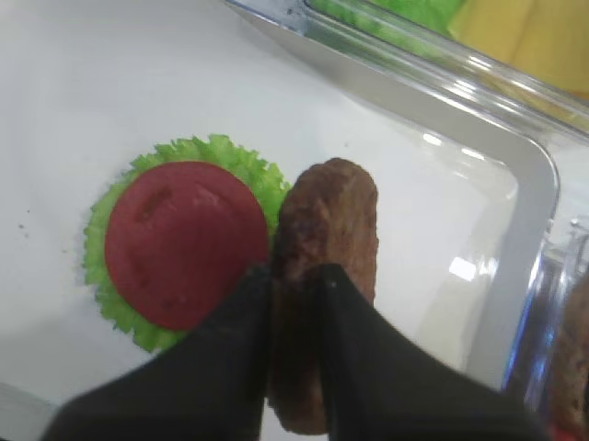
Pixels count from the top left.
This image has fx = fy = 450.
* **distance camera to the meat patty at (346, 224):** 12.6 cm
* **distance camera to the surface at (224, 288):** 21.7 cm
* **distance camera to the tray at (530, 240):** 26.9 cm
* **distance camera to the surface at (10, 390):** 22.6 cm
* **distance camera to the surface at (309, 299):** 11.3 cm
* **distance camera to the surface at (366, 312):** 9.0 cm
